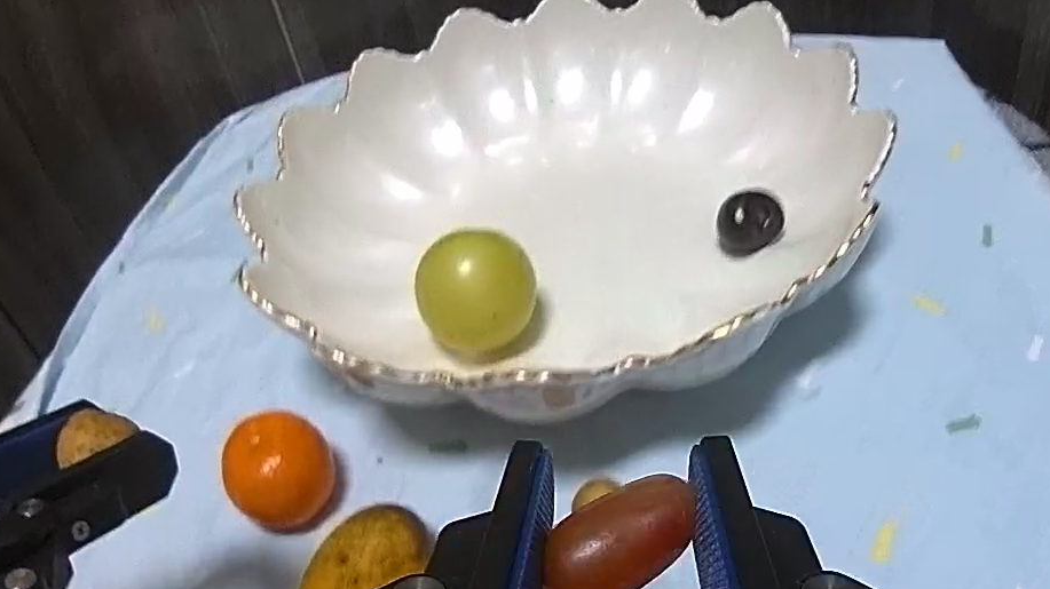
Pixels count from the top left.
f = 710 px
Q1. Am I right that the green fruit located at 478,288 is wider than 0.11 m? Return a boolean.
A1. False

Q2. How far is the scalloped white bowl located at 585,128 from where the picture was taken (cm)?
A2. Around 39.1 cm

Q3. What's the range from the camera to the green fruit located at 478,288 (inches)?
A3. Around 10.1 in

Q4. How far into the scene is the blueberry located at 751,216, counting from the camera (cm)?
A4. Around 29.0 cm

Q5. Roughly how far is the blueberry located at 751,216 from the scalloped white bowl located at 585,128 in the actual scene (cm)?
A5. Around 13.8 cm

